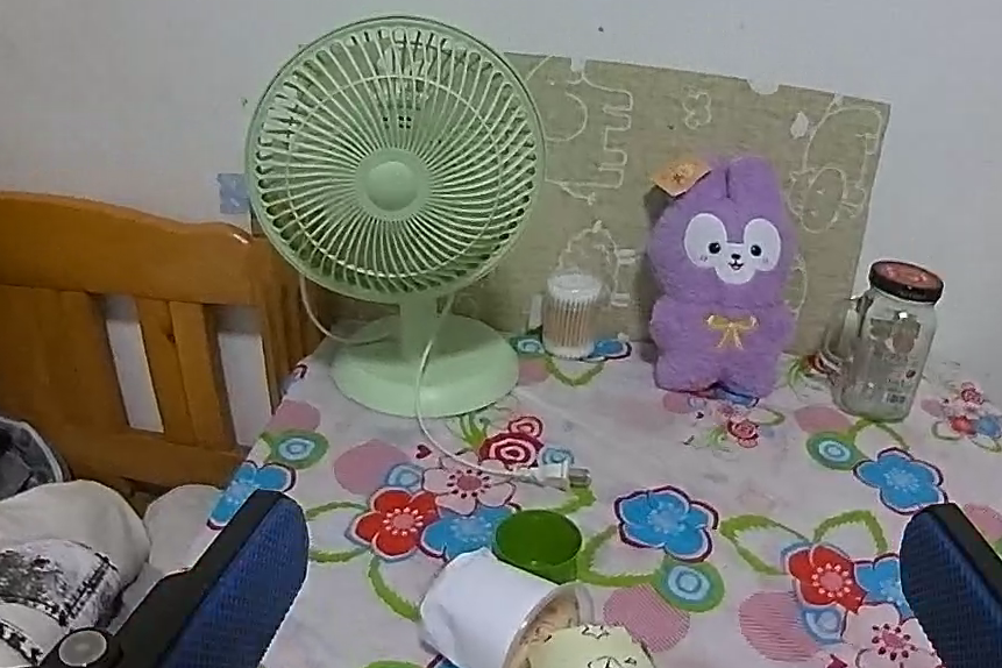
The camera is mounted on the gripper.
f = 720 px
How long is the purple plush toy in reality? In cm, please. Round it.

About 21 centimeters, I think.

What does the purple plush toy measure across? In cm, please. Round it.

The purple plush toy: about 12 centimeters.

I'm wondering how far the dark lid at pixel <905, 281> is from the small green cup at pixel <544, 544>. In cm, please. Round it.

Approximately 40 centimeters.

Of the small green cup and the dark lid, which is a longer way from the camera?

That's the dark lid.

